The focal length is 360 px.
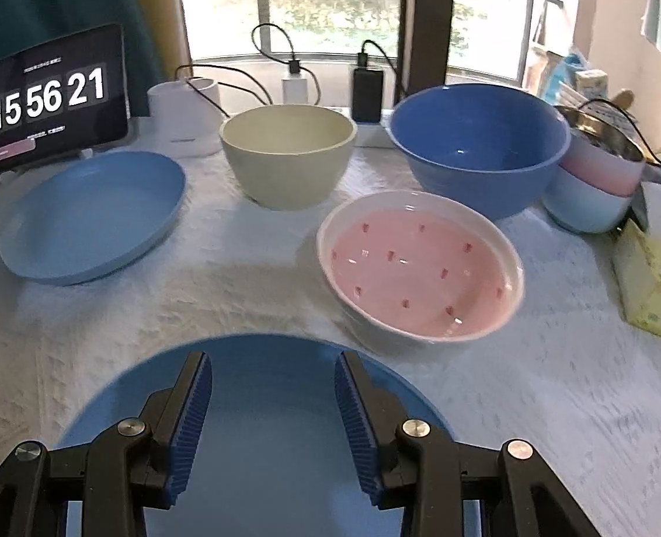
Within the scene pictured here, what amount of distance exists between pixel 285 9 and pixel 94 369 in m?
1.957

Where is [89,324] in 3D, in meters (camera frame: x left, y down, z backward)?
(0.165, 0.040, -0.206)

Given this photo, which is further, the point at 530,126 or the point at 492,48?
the point at 492,48

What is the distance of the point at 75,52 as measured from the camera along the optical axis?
1.053 feet

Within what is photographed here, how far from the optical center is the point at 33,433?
0.142 m

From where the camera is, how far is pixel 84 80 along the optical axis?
0.339 meters

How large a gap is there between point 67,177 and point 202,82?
20.6cm

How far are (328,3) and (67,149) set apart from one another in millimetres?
1728

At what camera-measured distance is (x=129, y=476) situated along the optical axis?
0.057m

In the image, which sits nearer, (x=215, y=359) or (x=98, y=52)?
(x=215, y=359)

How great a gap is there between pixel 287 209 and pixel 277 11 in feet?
5.896

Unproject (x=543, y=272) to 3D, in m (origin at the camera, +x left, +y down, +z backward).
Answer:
(-0.184, 0.004, -0.269)

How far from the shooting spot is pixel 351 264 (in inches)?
9.08

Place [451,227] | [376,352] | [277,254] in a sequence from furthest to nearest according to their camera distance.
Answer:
[277,254] > [451,227] > [376,352]

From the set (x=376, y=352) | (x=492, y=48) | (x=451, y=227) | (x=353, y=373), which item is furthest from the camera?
(x=492, y=48)

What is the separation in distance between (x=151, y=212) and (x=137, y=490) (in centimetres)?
28.3

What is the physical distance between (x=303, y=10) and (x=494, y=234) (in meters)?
1.890

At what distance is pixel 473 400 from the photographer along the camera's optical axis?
0.191 meters

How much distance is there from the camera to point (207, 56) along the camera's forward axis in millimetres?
1691

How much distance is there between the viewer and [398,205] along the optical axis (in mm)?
237

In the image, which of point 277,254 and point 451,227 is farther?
point 277,254

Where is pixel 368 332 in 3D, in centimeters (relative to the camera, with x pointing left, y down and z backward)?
(-1.9, 3.1, -17.6)

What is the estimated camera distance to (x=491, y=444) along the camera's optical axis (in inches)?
6.72
